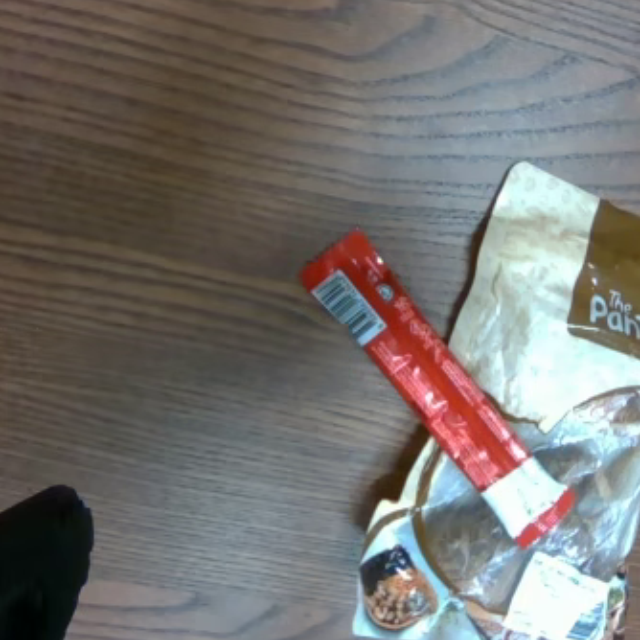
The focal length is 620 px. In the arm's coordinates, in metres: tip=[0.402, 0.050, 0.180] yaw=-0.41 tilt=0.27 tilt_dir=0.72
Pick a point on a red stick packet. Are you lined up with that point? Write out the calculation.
Red stick packet: at (347, 278)
Where the gripper would land: (363, 296)
Offset right in the image ≈ -0.007 m
Offset up in the image ≈ 0.008 m
Image right, in the arm's axes = (cos(yaw), sin(yaw)) = (cos(-0.41), sin(-0.41)) = (0.917, -0.399)
Image up, in the arm's axes = (-sin(yaw), cos(yaw)) = (0.399, 0.917)
Move = offset right · image right + offset up · image up = -0.007 · (0.917, -0.399) + 0.008 · (0.399, 0.917) = (-0.003, 0.010) m
New position = tip + move = (0.402, 0.050) + (-0.003, 0.010) = (0.399, 0.060) m
Length of the move = √((-0.003)² + 0.010²) = 0.010 m
Lined up (within 0.02 m)? 0.010 < 0.02, so yes
